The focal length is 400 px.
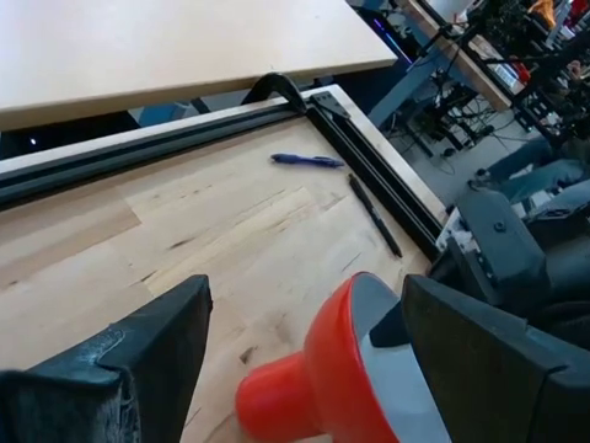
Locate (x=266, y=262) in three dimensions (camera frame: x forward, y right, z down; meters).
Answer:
(0.418, -0.031, 0.043)

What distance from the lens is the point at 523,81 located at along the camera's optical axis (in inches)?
81.57

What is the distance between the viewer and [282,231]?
45.8 cm

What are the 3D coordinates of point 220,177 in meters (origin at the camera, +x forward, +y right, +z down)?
(0.447, -0.084, -0.049)

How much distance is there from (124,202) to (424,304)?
32.1 centimetres

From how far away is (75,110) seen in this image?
0.374 metres

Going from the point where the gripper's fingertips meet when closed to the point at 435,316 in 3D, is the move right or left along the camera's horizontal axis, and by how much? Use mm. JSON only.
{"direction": "right", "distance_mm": 27}

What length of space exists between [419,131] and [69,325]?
3231 mm

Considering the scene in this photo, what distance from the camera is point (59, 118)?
36.4 centimetres

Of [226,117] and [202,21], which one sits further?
[202,21]

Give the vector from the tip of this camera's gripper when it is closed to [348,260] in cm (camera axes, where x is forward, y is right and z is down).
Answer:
(39.2, 6.1, 2.8)

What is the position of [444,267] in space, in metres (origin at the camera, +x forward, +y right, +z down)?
(0.229, 0.084, 0.026)

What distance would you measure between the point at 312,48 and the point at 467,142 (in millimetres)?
2896

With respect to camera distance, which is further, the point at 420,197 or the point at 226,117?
the point at 420,197

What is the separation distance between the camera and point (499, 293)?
0.171 metres

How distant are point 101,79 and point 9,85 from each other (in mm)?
89

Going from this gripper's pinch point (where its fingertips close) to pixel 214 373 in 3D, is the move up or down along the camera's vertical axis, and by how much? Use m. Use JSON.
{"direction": "down", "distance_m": 0.103}

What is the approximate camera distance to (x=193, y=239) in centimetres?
37.8

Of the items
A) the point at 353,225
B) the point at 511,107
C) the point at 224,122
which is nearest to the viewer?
the point at 224,122

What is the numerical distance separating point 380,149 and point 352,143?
10.9 cm

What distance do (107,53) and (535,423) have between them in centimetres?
49.0

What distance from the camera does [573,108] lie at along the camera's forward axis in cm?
208.0

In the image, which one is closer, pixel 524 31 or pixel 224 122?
pixel 224 122

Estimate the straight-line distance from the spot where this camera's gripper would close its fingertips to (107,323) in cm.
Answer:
23.6

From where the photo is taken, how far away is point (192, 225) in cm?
38.5

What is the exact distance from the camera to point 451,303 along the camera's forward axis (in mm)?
87

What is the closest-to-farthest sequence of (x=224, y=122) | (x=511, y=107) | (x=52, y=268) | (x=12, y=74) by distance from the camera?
(x=52, y=268), (x=12, y=74), (x=224, y=122), (x=511, y=107)
